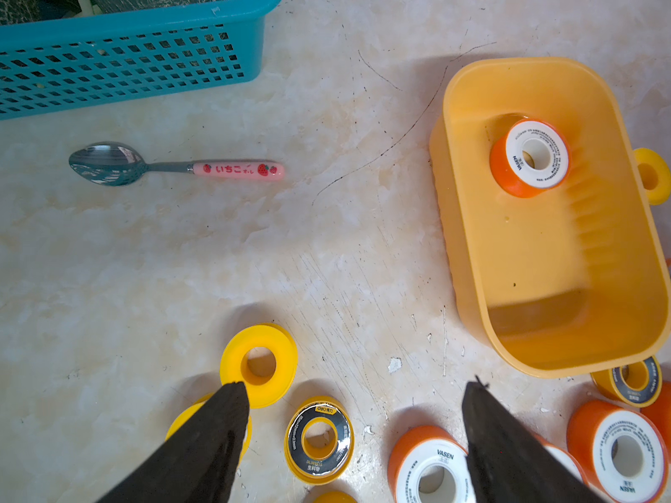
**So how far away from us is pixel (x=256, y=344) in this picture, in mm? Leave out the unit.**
225

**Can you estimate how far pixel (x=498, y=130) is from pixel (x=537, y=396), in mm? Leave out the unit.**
247

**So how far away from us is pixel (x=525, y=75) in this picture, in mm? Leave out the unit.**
246

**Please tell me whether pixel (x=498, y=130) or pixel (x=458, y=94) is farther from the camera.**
pixel (x=498, y=130)

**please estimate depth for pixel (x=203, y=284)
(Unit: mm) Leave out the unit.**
252

